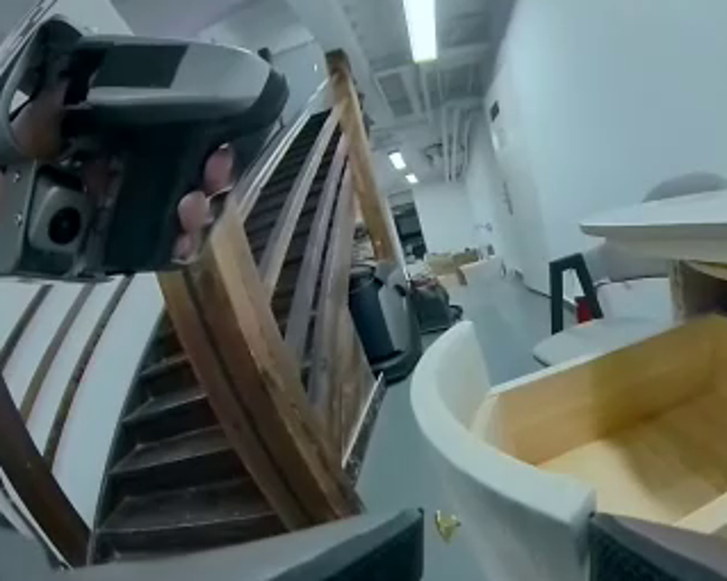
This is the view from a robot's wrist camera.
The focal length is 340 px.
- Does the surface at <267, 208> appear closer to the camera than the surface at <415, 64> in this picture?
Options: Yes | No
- Yes
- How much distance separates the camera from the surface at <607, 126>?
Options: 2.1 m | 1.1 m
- 1.1 m
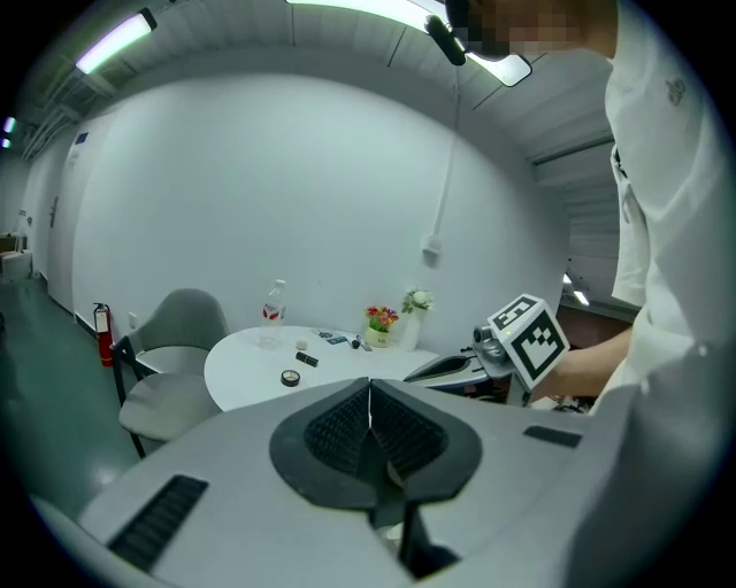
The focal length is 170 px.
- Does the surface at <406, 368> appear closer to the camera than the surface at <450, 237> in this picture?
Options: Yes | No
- Yes
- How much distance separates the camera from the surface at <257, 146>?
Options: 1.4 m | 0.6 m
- 0.6 m
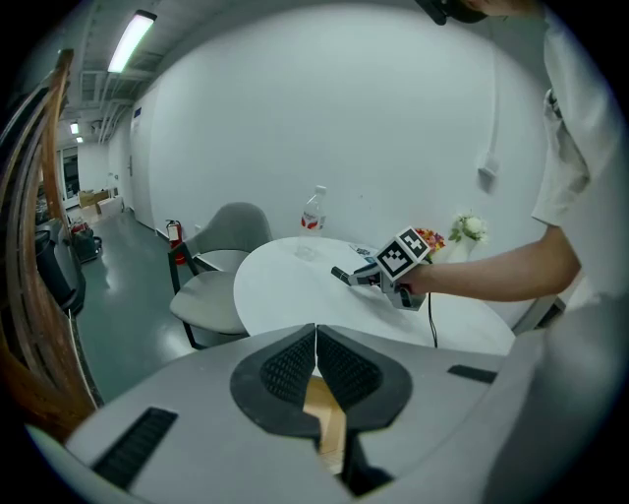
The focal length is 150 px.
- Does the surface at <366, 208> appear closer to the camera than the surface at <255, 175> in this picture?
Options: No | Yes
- Yes
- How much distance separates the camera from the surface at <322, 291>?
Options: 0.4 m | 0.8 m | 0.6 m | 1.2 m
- 0.4 m
